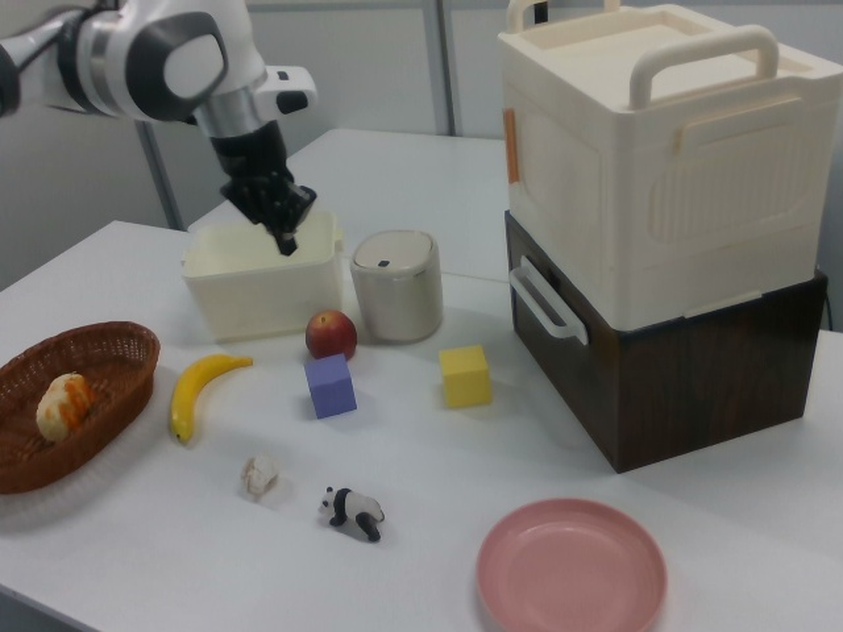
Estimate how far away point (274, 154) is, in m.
0.868
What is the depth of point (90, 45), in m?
0.711
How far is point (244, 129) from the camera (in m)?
0.826
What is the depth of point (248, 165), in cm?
85.8
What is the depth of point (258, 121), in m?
0.830
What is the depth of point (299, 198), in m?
0.892
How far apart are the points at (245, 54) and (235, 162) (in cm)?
11.7
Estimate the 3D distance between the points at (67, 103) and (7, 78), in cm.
6.4
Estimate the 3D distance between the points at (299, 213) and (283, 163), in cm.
5.8
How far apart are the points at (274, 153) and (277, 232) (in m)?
0.111
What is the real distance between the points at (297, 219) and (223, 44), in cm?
21.5
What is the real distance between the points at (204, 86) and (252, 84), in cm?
7.7
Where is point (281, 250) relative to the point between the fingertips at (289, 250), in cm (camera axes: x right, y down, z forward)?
-0.8, 0.1, -1.1
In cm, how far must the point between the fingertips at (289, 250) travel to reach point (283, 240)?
2.6
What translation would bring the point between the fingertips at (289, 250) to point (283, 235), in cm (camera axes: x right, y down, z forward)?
-0.1, -1.6, -2.9
